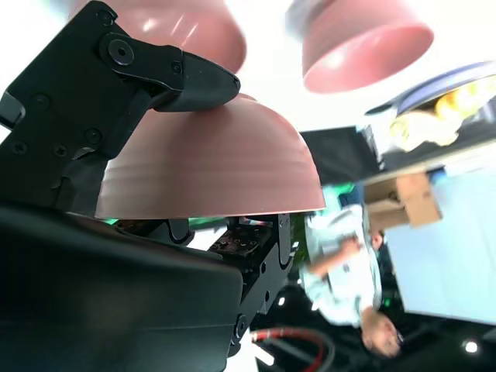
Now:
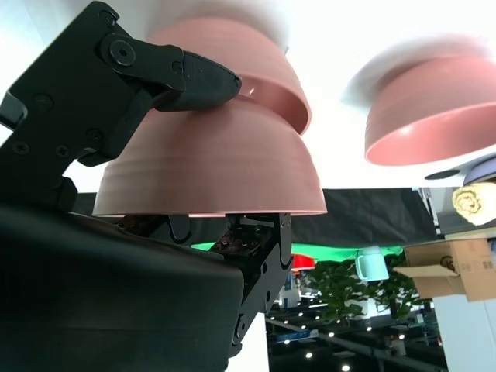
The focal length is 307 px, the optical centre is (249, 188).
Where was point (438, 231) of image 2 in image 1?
[381, 167]
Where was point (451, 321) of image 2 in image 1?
[400, 248]
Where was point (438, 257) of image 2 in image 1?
[386, 193]
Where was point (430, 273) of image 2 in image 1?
[380, 208]
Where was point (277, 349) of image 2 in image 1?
hidden
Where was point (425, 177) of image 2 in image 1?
[365, 113]
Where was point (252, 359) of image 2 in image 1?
hidden
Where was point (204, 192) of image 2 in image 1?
moved
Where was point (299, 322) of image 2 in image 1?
hidden
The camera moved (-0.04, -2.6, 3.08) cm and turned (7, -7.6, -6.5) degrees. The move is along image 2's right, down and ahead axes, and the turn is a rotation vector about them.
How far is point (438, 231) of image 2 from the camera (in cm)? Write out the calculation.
Match in image 1: (381, 167)
Lens distortion: small
With the camera's turn undone = (381, 167) rotated by (-7, 7.6, 6.5) degrees = (432, 223)
Shift in y = 223 − 231 = -8 px, too small to triangulate
Depth ≈ 86.2 cm
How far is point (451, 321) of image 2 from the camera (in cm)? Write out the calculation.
Match in image 1: (400, 248)
Lens distortion: small
With the camera's turn undone = (400, 248) rotated by (-7, 7.6, 6.5) degrees = (450, 316)
Shift in y = 316 − 321 = -5 px, too small to triangulate
Depth ≈ 195.7 cm
